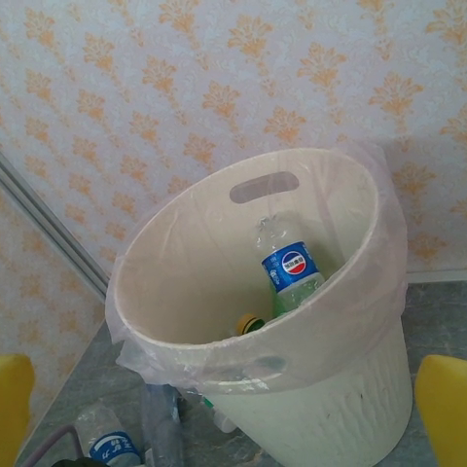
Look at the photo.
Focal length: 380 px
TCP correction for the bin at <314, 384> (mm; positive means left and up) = -70, -166
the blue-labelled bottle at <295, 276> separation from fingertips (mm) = 347
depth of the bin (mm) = 297
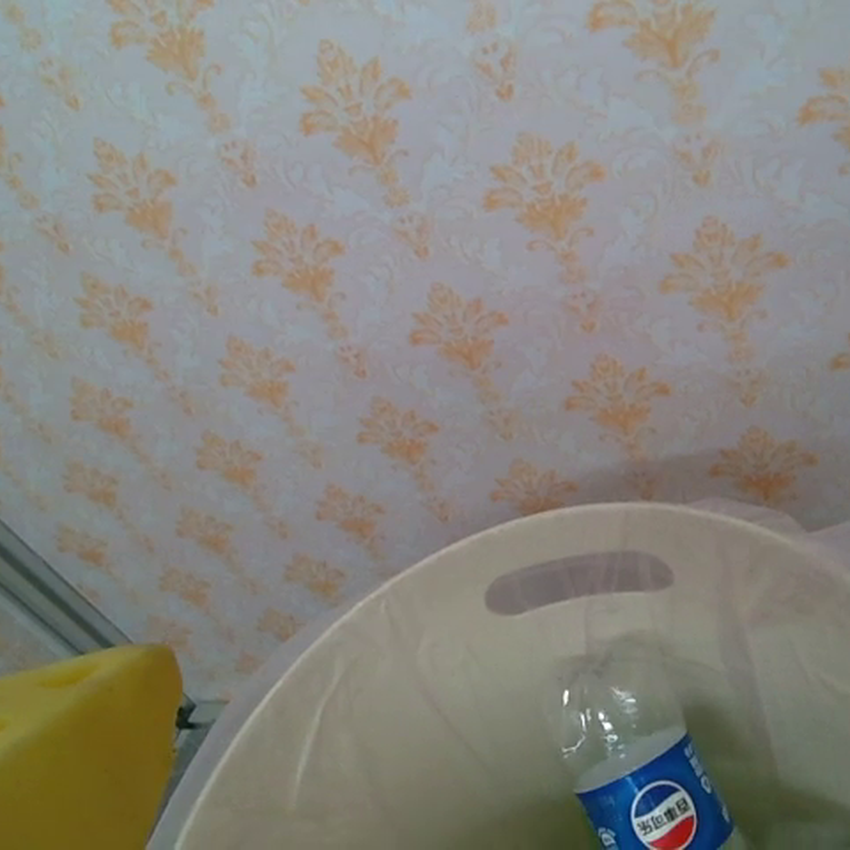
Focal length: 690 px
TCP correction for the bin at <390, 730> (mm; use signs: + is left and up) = 65, -197
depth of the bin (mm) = 319
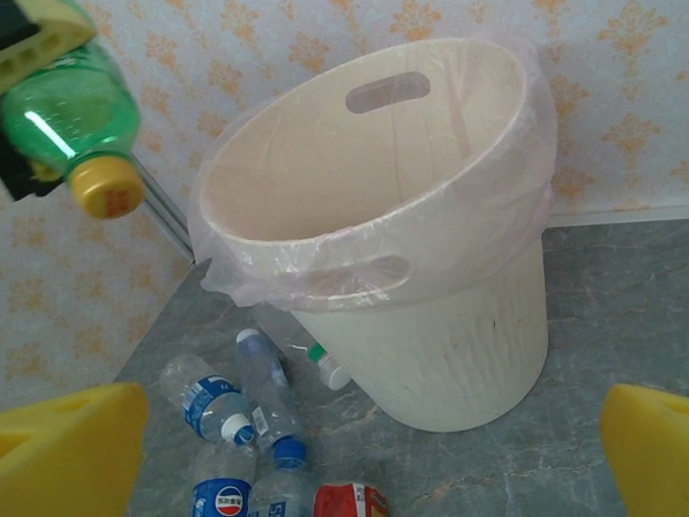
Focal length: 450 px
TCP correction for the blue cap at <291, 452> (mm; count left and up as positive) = 84, -323
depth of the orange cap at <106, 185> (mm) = 211
